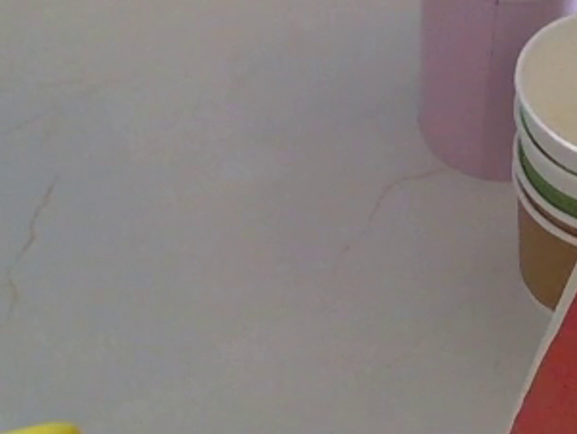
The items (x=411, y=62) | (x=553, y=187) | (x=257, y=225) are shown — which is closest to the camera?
(x=553, y=187)

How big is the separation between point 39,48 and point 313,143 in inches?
9.08

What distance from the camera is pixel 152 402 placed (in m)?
0.396

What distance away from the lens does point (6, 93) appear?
21.73 inches

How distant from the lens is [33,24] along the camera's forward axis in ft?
1.953

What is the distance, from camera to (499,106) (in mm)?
398

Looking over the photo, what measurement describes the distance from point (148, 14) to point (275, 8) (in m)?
0.096

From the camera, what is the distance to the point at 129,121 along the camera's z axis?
0.519 metres

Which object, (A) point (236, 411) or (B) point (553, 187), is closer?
(B) point (553, 187)

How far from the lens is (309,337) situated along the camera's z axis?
405 millimetres

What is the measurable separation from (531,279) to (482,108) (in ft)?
0.323

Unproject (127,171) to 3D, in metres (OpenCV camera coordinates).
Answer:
(-0.100, -0.029, 0.492)

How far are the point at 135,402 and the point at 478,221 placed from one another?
0.210 metres

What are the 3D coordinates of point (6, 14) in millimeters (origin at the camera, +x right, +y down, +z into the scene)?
(-215, -156, 606)

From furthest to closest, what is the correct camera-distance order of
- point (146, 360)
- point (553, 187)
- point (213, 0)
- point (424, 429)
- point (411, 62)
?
1. point (213, 0)
2. point (411, 62)
3. point (146, 360)
4. point (424, 429)
5. point (553, 187)

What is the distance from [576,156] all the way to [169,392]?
238mm

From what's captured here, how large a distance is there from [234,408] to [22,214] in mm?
191

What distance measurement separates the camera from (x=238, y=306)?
1.383 ft

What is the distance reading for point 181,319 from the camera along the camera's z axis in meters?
0.422

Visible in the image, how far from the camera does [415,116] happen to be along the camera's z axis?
19.21 inches

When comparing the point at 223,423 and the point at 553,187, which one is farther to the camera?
the point at 223,423

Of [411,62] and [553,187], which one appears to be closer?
[553,187]

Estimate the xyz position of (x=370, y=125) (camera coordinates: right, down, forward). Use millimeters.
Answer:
(54, -59, 488)
